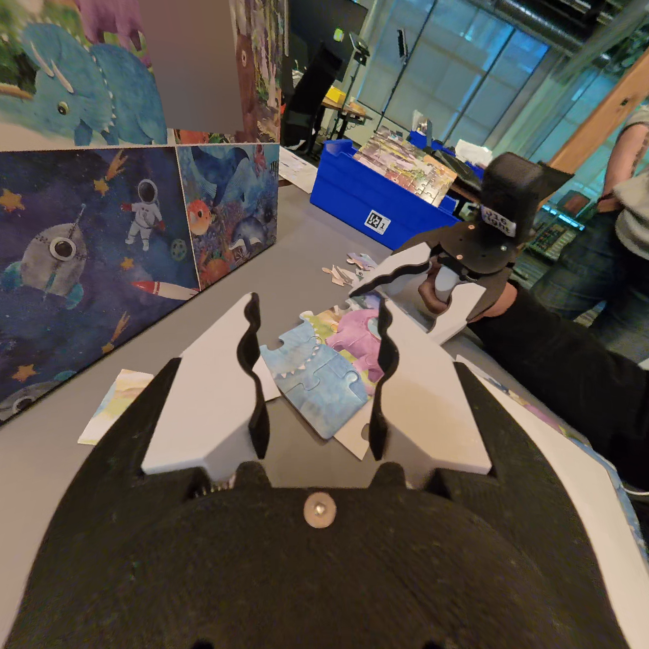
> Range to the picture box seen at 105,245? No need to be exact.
0.15 m
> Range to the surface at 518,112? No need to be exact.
4.75 m
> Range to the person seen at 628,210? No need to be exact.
0.84 m
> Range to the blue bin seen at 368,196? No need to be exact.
0.48 m
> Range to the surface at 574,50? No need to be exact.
3.85 m
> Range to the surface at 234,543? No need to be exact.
0.05 m
